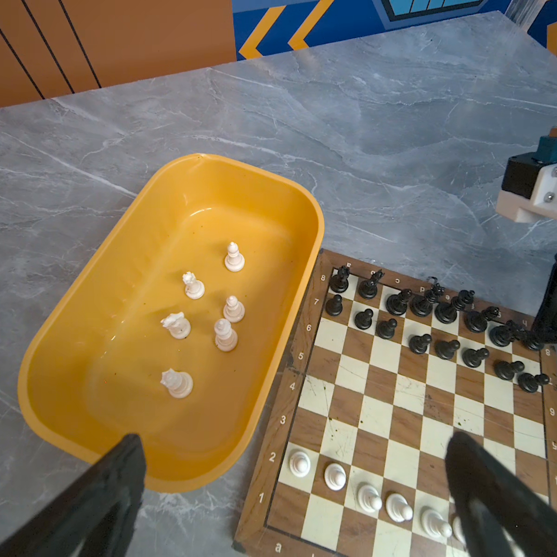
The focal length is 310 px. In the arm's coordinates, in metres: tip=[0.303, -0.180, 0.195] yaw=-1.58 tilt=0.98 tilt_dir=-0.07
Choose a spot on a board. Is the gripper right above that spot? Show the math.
Board: at (371, 407)
Where the gripper would land: (276, 458)
Error right in the picture: about 0.079 m
Error up in the picture: about 0.034 m
Picture right, in the arm's axes = (cos(yaw), sin(yaw)) = (cos(-1.58), sin(-1.58)) = (-0.009, -1.000)
Picture up, in the arm's axes = (-sin(yaw), cos(yaw)) = (1.000, -0.009)
Move = error right * picture right + error up * picture up = 0.079 * (-0.009, -1.000) + 0.034 * (1.000, -0.009) = (0.033, -0.079) m
Target = tip + move = (0.303, -0.180) + (0.033, -0.079) = (0.336, -0.259) m
Distance to move = sqrt(0.033^2 + (-0.079)^2) = 0.086 m
Lined up (within 0.02 m)? 0.086 >= 0.02, so no
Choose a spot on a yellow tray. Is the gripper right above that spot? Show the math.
Yellow tray: at (102, 349)
Where the gripper would land: (276, 458)
Error right in the picture: about -0.152 m
Error up in the picture: about 0.080 m
Picture right, in the arm's axes = (cos(yaw), sin(yaw)) = (cos(-1.58), sin(-1.58)) = (-0.009, -1.000)
Picture up, in the arm's axes = (-sin(yaw), cos(yaw)) = (1.000, -0.009)
Move = error right * picture right + error up * picture up = -0.152 * (-0.009, -1.000) + 0.080 * (1.000, -0.009) = (0.081, 0.151) m
Target = tip + move = (0.303, -0.180) + (0.081, 0.151) = (0.384, -0.029) m
Distance to move = sqrt(0.081^2 + 0.151^2) = 0.171 m
Lined up (within 0.02 m)? 0.171 >= 0.02, so no
